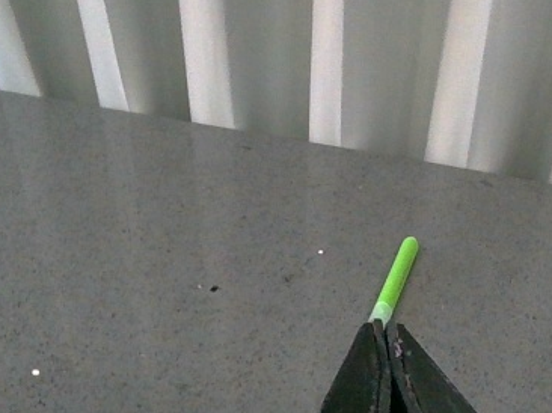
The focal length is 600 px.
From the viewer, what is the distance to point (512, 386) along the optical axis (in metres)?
0.412

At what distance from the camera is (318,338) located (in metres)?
0.454

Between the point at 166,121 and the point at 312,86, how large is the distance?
0.667 feet

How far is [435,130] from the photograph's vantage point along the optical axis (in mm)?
672

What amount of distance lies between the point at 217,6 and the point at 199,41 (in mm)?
50

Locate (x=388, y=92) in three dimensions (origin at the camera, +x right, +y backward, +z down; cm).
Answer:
(12.8, -67.8, -12.9)

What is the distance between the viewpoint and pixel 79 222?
23.03 inches

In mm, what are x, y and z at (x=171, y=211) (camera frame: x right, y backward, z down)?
(-102, -600, 5)

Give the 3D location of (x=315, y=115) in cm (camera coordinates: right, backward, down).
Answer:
(4.7, -70.0, -10.5)

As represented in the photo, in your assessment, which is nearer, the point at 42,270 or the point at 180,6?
the point at 42,270

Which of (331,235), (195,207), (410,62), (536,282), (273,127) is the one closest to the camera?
(536,282)

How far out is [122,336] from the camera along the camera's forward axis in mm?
457

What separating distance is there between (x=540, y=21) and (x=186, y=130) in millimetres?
419

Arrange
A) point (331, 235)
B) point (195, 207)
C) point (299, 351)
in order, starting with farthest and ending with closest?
point (195, 207), point (331, 235), point (299, 351)

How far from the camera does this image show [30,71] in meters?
0.819

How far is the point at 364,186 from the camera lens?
641mm

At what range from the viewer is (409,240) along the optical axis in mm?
539

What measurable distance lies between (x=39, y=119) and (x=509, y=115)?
0.563 m

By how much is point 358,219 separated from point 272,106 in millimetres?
218

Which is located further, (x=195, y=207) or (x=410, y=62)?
(x=410, y=62)

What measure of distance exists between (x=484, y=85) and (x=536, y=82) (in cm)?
6.5

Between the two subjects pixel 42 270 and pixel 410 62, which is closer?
pixel 42 270

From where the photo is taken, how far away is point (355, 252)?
543mm
